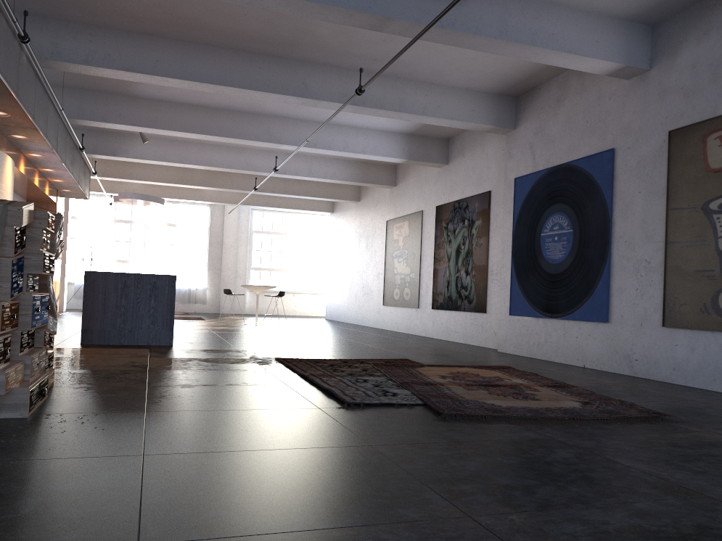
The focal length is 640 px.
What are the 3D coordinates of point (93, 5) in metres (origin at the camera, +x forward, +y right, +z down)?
(7.54, -3.05, -3.02)

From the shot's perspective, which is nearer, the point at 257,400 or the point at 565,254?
the point at 257,400

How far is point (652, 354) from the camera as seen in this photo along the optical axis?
22.5ft

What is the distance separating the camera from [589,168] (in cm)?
810

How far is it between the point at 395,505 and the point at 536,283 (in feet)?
23.5

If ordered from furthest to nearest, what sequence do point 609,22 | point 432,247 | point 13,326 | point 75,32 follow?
1. point 432,247
2. point 75,32
3. point 609,22
4. point 13,326

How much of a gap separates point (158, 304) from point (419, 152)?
607 centimetres

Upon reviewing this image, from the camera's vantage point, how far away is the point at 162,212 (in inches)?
867

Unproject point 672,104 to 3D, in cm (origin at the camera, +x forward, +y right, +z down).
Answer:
(682, 335, -179)

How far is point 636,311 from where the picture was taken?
7155 mm

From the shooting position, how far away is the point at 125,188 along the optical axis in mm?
19104

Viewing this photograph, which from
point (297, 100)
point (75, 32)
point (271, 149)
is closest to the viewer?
point (75, 32)

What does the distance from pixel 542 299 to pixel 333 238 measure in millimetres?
12447

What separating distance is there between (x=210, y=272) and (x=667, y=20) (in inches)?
705

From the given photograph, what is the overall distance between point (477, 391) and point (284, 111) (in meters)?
7.58

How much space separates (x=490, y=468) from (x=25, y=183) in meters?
10.6

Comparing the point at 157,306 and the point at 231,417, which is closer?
the point at 231,417

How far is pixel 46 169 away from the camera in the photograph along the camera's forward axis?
1120cm

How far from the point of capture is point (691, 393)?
582cm

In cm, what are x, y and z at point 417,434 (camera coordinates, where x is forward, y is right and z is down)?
(361, 32, 93)

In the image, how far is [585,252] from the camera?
8059 mm

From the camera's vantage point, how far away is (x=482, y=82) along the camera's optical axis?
9346 millimetres

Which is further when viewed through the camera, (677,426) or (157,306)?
(157,306)
